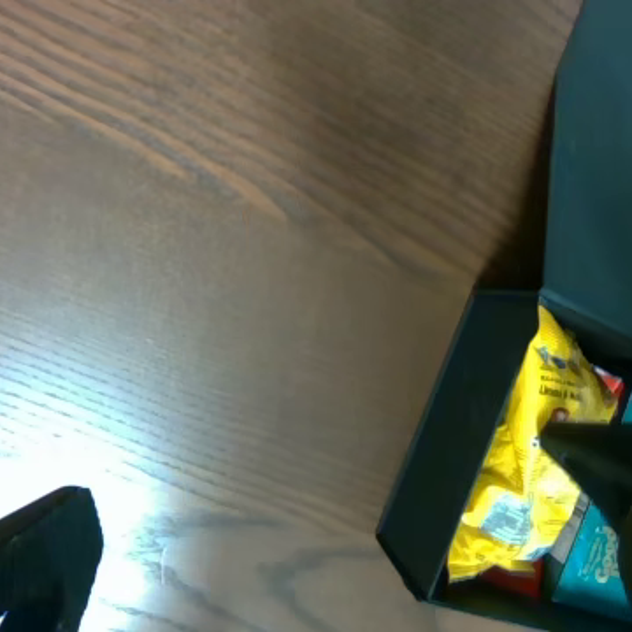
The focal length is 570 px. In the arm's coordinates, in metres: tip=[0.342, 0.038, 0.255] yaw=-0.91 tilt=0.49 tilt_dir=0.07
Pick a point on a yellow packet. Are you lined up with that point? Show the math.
Yellow packet: at (524, 492)
Where the gripper would land: (228, 348)
Error right in the picture: about 0.155 m
Error up in the picture: about -0.075 m
Picture right, in the arm's axes = (cos(yaw), sin(yaw)) = (cos(-0.91), sin(-0.91)) = (0.614, -0.790)
Picture up, in the arm's axes = (-sin(yaw), cos(yaw)) = (0.790, 0.614)
Move = error right * picture right + error up * picture up = 0.155 * (0.614, -0.790) + (-0.075) * (0.790, 0.614) = (0.036, -0.169) m
New position = tip + move = (0.342, 0.038) + (0.036, -0.169) = (0.378, -0.131) m
Distance to move = sqrt(0.036^2 + (-0.169)^2) = 0.173 m
Lined up (within 0.02 m)? 0.173 >= 0.02, so no
